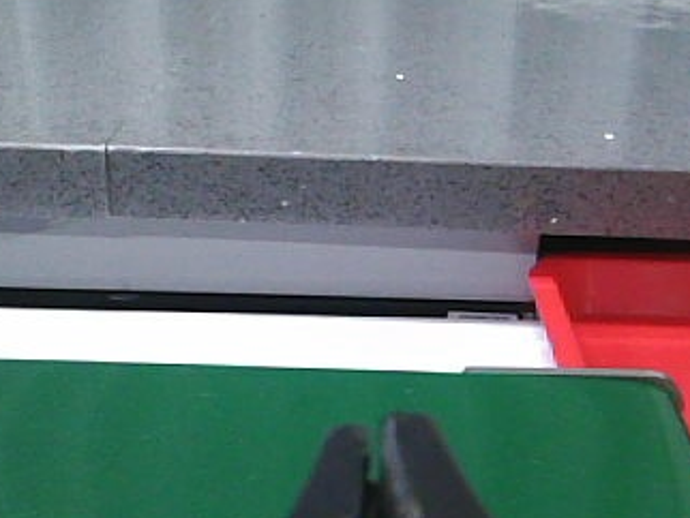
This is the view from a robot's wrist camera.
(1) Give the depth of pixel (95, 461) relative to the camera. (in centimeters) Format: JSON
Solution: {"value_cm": 33.5}
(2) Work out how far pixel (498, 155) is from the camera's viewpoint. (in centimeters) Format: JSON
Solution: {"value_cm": 53.1}
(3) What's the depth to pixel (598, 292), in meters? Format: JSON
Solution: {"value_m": 0.555}
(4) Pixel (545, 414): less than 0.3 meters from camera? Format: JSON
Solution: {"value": false}
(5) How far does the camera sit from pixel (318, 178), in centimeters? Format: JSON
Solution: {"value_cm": 53.1}
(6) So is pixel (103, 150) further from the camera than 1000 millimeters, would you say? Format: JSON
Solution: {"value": false}
